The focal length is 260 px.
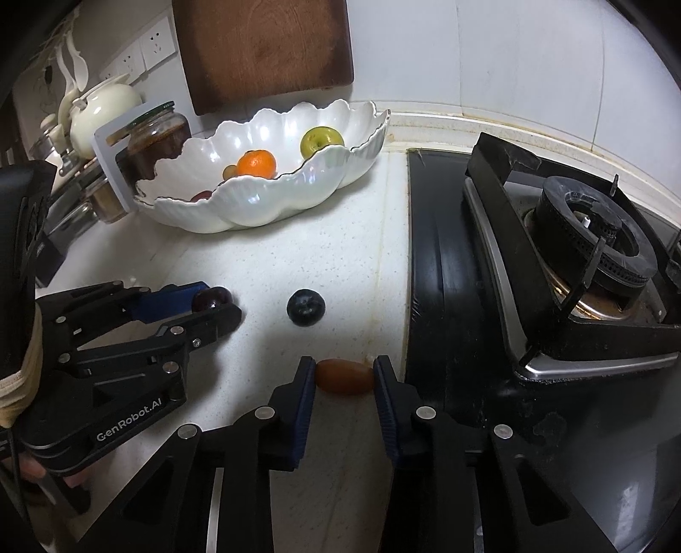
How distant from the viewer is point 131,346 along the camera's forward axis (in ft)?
0.278

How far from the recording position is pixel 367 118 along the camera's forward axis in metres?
0.258

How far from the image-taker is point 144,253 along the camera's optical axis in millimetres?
236

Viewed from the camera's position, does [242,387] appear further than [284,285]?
No

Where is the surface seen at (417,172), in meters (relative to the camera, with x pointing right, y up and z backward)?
(0.079, 0.130, -0.255)

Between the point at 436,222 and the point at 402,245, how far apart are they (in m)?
0.037

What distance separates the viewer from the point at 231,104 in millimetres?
301

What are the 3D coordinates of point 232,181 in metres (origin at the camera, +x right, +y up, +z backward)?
(-0.066, 0.067, -0.137)

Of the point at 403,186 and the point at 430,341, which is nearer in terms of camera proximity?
the point at 430,341

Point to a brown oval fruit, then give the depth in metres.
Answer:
(345, 377), 0.116 metres

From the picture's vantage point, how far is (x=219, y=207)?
160 millimetres

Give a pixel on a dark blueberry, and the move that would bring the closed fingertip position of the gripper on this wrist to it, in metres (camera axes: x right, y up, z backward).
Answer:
(305, 307), offset (-0.023, 0.028, -0.018)

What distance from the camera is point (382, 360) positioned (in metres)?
0.115

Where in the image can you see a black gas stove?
(575, 255)

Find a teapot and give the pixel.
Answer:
[102,106]

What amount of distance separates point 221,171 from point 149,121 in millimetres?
142

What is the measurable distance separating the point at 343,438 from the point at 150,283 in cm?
21.8

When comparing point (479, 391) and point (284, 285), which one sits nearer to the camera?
point (479, 391)

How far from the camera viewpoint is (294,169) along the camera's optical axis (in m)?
0.282

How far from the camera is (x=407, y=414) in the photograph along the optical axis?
0.080 metres

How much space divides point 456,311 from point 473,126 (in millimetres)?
313
